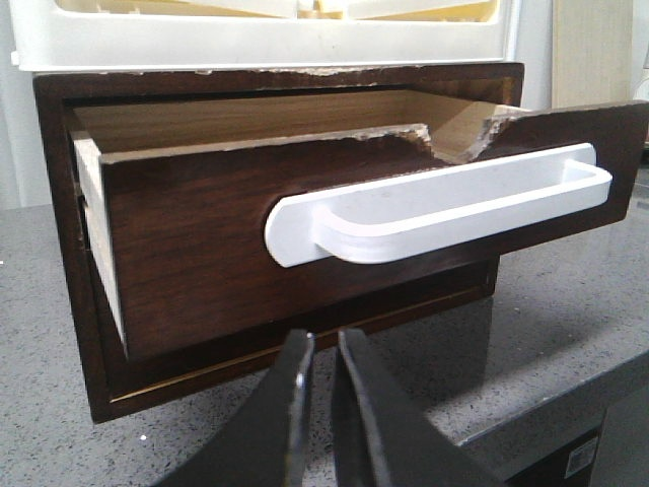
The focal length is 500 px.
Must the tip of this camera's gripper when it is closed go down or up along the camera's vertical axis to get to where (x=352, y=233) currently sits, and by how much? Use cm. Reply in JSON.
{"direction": "up", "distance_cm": 2.9}

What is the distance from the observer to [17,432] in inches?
12.05

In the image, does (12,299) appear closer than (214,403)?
No

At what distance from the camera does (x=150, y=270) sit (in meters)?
0.18

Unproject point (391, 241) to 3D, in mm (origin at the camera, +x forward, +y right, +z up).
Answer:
(185, 25, -7)

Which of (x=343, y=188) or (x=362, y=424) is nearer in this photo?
(x=362, y=424)

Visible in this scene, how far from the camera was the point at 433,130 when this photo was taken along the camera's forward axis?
464 mm

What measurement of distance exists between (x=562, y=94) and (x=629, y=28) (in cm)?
25.3

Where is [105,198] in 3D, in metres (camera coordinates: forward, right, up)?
(0.163, -0.071, 0.008)

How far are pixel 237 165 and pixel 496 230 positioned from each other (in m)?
0.11

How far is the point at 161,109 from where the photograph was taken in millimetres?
310

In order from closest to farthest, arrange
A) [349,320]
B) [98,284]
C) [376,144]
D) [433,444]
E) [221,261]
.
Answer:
[433,444] < [221,261] < [376,144] < [98,284] < [349,320]

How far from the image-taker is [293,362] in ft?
0.31

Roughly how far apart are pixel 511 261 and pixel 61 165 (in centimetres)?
44.5

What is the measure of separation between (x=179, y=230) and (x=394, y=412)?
0.12 m

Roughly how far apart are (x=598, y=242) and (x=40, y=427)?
0.58 m

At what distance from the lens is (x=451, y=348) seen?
388mm

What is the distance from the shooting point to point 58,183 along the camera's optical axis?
0.26 m

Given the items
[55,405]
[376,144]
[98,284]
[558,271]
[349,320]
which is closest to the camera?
[376,144]

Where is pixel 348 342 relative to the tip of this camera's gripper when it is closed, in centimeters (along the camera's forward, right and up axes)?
(-1.3, 0.5, 0.8)

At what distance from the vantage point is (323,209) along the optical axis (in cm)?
19.9

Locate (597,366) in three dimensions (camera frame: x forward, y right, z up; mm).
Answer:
(369, 199, -105)

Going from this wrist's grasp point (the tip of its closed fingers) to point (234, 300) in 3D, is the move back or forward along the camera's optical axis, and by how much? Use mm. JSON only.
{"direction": "forward", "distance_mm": 81}

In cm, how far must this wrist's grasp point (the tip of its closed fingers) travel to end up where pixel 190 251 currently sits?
8.5

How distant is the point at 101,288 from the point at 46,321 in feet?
0.60

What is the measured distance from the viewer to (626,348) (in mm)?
390
